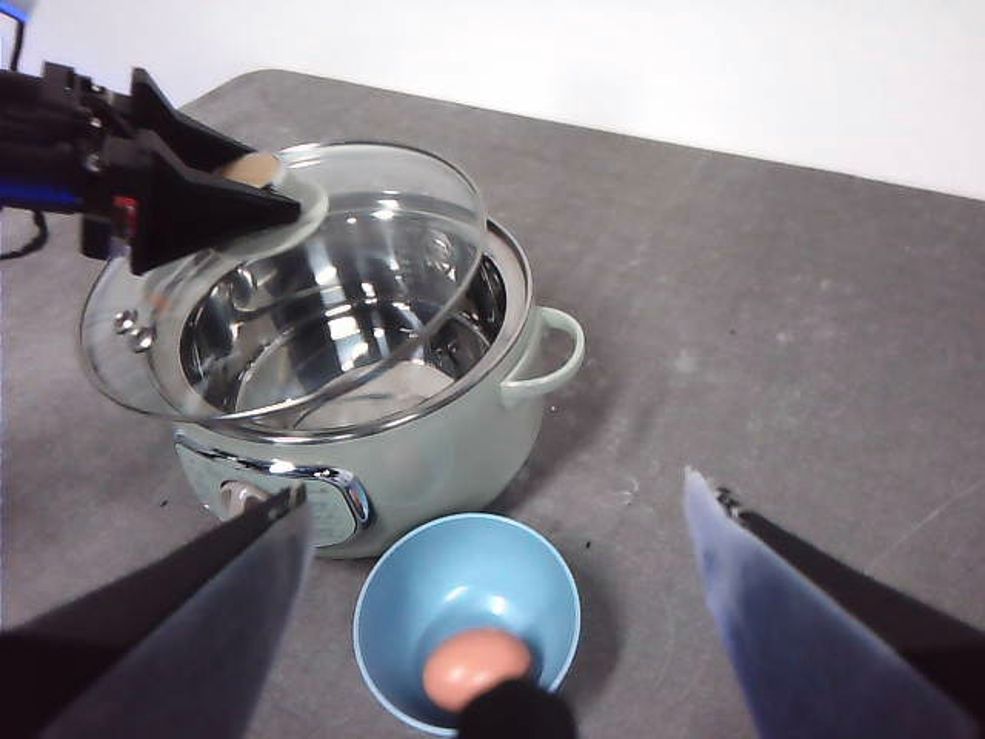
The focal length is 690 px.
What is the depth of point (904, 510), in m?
0.46
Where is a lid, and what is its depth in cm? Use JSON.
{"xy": [294, 277], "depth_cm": 49.1}
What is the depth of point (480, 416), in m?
0.39
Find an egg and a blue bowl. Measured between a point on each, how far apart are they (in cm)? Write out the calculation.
Egg: at (470, 667), depth ≈ 36.7 cm
Blue bowl: at (402, 631), depth ≈ 39.9 cm
Difference in the image plane ≈ 4.1 cm
Depth difference = 39.9 - 36.7 = 3.2 cm
Straight-line distance = √(difference in the image plane² + depth difference²) = √(4.1² + 3.2²) = 5.2 cm
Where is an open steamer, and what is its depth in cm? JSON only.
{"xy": [448, 433], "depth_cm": 38.0}
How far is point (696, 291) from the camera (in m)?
0.62
